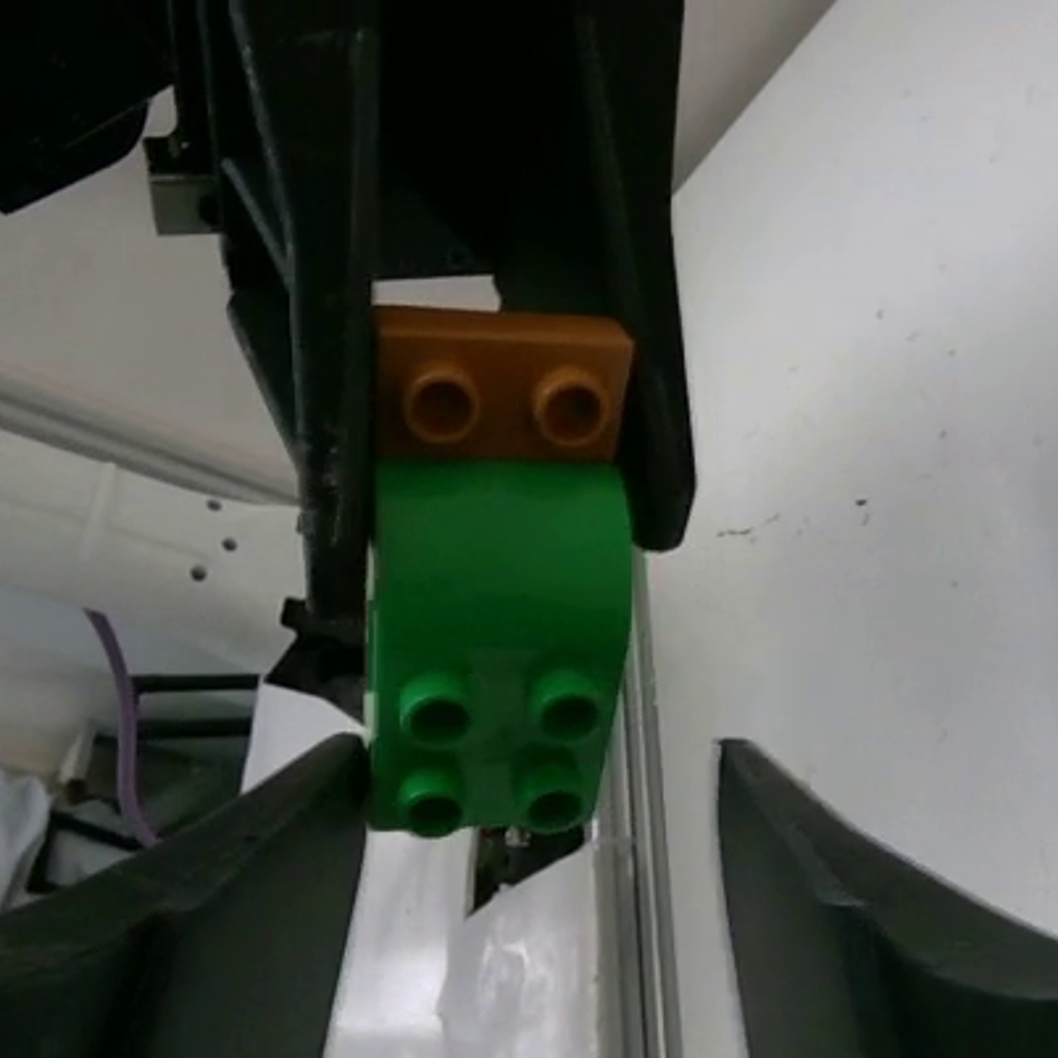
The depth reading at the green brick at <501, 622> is 5 inches.
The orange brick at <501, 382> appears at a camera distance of 5 inches.
